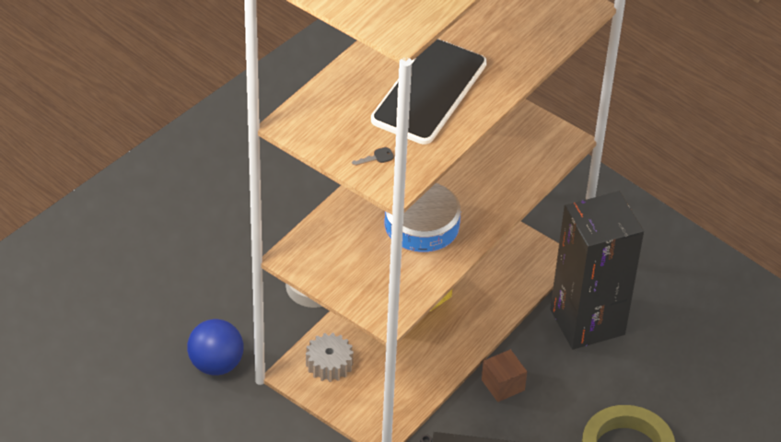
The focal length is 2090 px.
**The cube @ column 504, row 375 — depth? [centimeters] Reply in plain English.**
Estimated at 247 centimetres.

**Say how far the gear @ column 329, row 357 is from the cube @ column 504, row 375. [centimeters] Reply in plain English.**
The distance is about 21 centimetres.

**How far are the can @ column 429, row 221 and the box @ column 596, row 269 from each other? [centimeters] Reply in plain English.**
They're about 23 centimetres apart.

